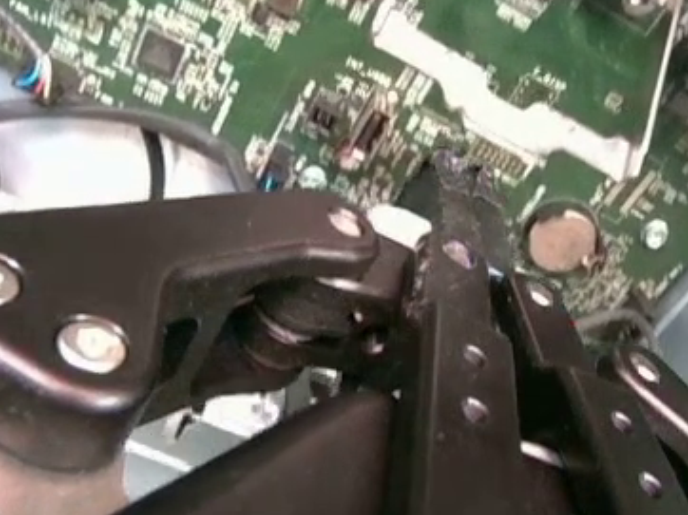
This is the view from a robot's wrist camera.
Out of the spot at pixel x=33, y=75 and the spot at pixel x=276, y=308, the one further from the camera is the spot at pixel x=33, y=75.
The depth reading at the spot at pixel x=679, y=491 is 8.4 centimeters.
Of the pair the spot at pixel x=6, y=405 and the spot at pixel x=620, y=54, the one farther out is the spot at pixel x=620, y=54.
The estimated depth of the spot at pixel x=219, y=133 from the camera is 21.4 centimeters.
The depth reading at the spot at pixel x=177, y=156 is 23.2 centimeters.
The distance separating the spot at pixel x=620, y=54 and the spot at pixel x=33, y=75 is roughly 14.7 centimeters.
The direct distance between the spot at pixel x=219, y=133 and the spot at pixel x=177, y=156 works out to 2.4 centimeters.
